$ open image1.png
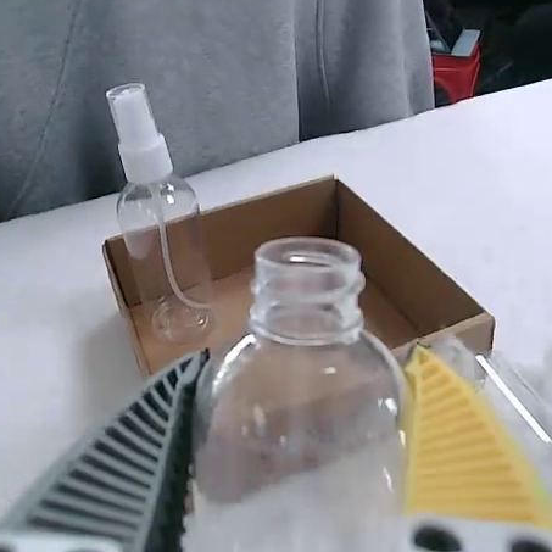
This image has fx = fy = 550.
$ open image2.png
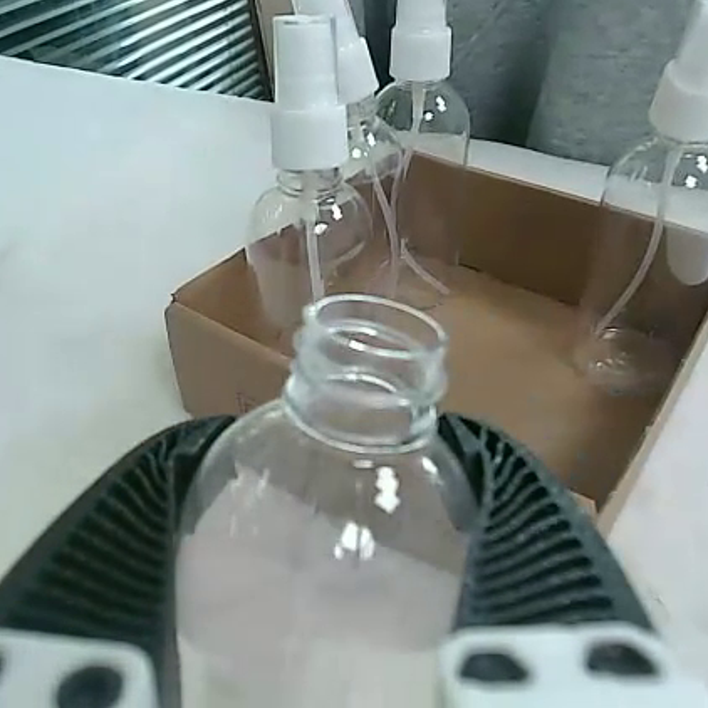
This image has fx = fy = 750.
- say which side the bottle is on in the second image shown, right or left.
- right
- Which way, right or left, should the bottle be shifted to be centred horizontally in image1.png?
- right
